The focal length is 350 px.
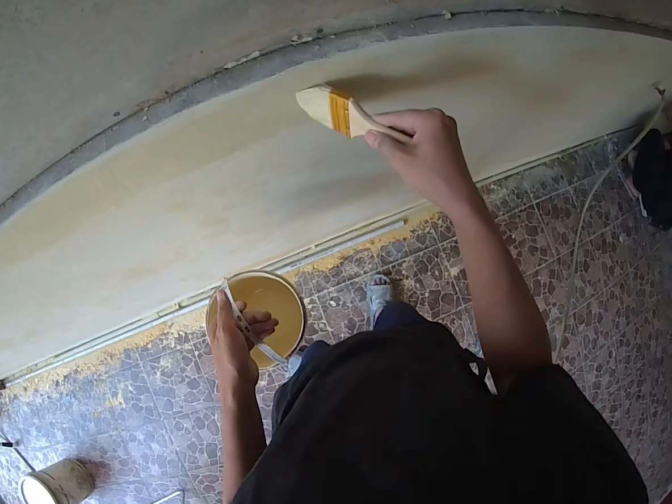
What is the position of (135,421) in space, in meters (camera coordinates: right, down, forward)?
(-0.945, 0.812, 1.332)

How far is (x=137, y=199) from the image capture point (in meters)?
0.453

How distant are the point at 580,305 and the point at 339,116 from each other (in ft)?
5.467

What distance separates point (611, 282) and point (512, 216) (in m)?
0.724

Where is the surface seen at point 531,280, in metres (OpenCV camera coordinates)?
(0.935, 0.115, 1.466)

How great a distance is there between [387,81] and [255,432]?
0.495 meters

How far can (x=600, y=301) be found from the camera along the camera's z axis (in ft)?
4.775

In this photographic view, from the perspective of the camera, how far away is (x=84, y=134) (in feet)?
1.031

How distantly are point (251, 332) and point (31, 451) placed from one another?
219.6 centimetres

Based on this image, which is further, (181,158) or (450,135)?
(181,158)

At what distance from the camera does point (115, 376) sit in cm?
137.8

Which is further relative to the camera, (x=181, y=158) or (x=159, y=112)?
(x=181, y=158)

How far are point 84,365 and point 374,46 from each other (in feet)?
6.086

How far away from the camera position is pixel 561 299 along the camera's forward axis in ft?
4.768

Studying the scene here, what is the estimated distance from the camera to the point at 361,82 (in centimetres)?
41.2

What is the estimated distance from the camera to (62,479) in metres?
1.060

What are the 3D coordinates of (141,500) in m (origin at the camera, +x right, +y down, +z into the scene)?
(-0.977, 1.305, 1.274)

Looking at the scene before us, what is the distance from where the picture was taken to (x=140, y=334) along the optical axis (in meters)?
1.424

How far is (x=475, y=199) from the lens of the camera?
33.4 centimetres

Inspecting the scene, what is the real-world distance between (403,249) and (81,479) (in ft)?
6.775
